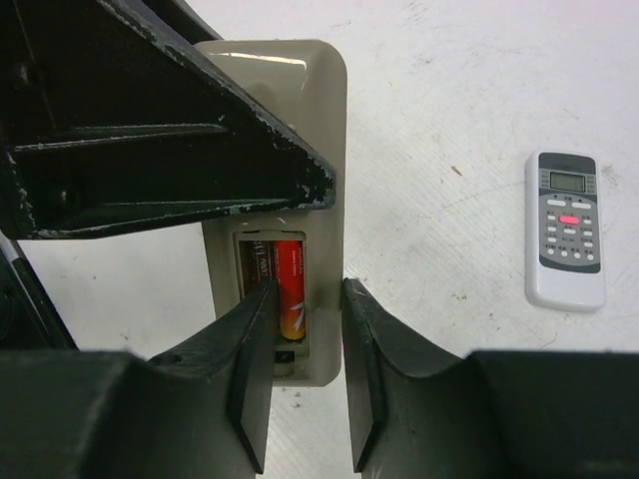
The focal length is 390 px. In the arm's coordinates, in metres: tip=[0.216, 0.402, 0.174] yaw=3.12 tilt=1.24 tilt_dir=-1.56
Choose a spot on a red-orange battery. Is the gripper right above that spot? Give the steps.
Red-orange battery: at (290, 253)
Where the gripper would land: (309, 287)
Gap right in the picture ≈ -0.005 m
Gap up in the picture ≈ 0.007 m
Picture right, in the arm's axes = (cos(yaw), sin(yaw)) = (cos(3.12), sin(3.12)) = (-1.000, 0.022)
Picture up, in the arm's axes = (-sin(yaw), cos(yaw)) = (-0.022, -1.000)
Move = gap right × picture right + gap up × picture up = -0.005 × (-1.000, 0.022) + 0.007 × (-0.022, -1.000) = (0.005, -0.007) m
Target = tip + move = (0.216, 0.402) + (0.005, -0.007) = (0.221, 0.395) m
Distance to move = √(0.005² + (-0.007)²) = 0.009 m
Lined up (within 0.02 m)? 0.009 < 0.02, so yes
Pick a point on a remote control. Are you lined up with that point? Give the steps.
Remote control: at (564, 253)
Where the gripper would land: (309, 287)
Gap right in the picture ≈ 0.179 m
Gap up in the picture ≈ 0.061 m
Picture right, in the arm's axes = (cos(yaw), sin(yaw)) = (cos(3.12), sin(3.12)) = (-1.000, 0.022)
Picture up, in the arm's axes = (-sin(yaw), cos(yaw)) = (-0.022, -1.000)
Move = gap right × picture right + gap up × picture up = 0.179 × (-1.000, 0.022) + 0.061 × (-0.022, -1.000) = (-0.180, -0.057) m
Target = tip + move = (0.216, 0.402) + (-0.180, -0.057) = (0.036, 0.345) m
Distance to move = √((-0.180)² + (-0.057)²) = 0.189 m
Lined up (within 0.02 m)? 0.189 ≥ 0.02, so no
